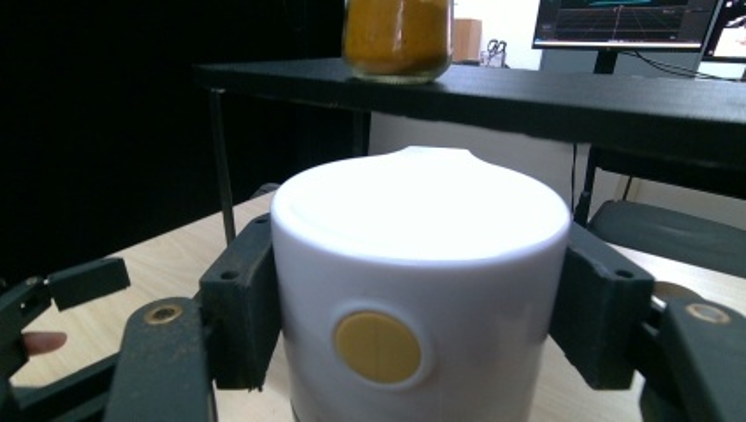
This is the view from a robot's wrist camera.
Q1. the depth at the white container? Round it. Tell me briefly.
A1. Along the camera's viewing axis, the white container is 0.06m out.

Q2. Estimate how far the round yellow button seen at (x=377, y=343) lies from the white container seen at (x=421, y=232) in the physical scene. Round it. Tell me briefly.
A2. The white container seen at (x=421, y=232) and the round yellow button seen at (x=377, y=343) are 0.02m apart.

